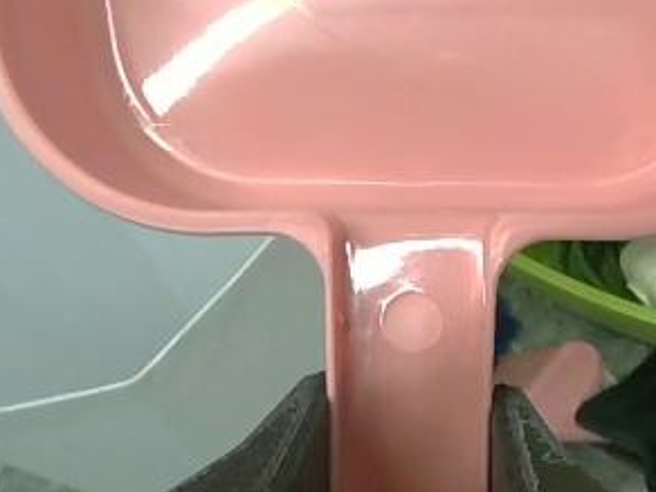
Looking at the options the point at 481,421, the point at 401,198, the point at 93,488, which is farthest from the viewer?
the point at 93,488

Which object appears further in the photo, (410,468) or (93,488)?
(93,488)

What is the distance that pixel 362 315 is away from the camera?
13.9 cm

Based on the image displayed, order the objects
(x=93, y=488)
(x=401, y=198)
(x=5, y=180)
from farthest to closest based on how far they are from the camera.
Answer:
(x=5, y=180) > (x=93, y=488) > (x=401, y=198)

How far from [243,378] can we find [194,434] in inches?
1.25

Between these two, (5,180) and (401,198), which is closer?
(401,198)

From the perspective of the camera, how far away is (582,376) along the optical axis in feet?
1.491

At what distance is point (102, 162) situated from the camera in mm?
155

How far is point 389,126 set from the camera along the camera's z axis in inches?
6.51

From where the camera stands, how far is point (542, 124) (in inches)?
6.36

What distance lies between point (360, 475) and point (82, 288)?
16.39 inches

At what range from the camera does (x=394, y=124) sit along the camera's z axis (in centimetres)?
16.5

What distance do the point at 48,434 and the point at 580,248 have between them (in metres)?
0.363

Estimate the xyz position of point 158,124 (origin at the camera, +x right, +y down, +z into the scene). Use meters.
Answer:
(-0.031, -0.022, 0.171)

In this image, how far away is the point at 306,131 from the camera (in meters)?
0.168

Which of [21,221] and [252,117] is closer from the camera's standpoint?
[252,117]

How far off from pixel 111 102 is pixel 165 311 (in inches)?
16.30

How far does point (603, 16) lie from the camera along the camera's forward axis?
0.159 meters

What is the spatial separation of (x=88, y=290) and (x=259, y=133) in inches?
15.08

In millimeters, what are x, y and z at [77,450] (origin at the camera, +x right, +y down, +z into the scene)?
(-96, 80, 354)

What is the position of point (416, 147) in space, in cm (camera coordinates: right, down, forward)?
(1.7, -1.8, 16.5)

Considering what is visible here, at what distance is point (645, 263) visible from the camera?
1.685ft
